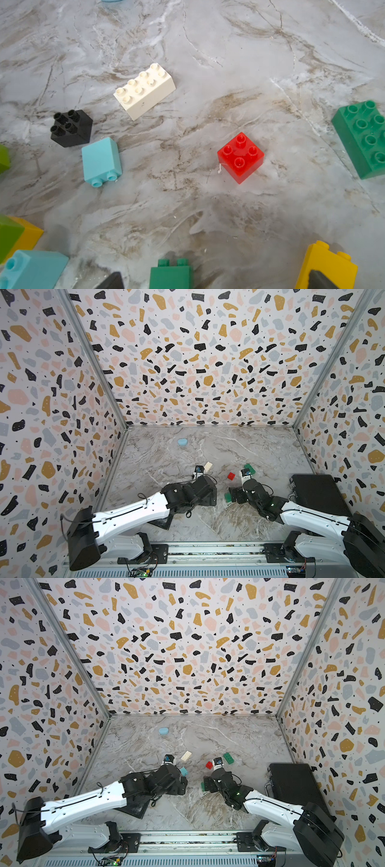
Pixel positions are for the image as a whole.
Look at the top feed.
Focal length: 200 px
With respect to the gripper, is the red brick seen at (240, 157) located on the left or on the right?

My answer: right.

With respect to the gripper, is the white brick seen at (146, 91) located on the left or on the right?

My answer: left.

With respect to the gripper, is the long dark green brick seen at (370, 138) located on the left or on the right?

My answer: right.

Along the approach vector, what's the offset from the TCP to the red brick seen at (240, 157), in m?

0.101 meters along the approach axis.

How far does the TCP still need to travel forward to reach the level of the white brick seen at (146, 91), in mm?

I'd say 179 millimeters.

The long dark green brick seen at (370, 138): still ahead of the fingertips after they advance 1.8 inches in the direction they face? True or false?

True

